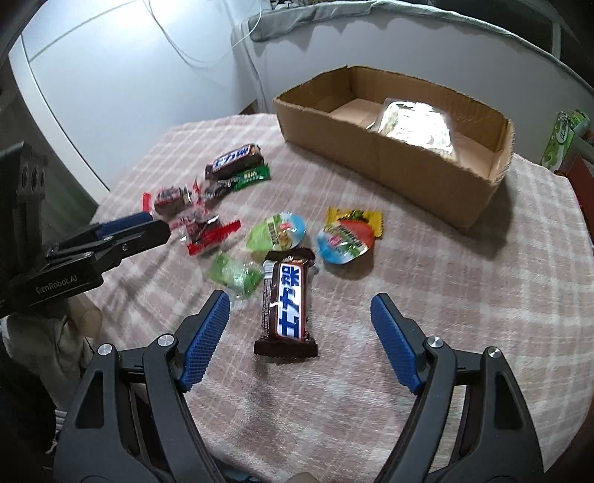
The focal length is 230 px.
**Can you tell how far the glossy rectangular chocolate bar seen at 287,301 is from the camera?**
145 mm

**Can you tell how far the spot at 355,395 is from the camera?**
117 mm

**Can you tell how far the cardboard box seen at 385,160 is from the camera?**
180 mm

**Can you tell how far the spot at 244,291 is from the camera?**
173 mm

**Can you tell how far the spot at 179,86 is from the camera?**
452 mm

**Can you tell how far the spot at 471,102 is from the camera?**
188 mm

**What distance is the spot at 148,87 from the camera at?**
371 mm

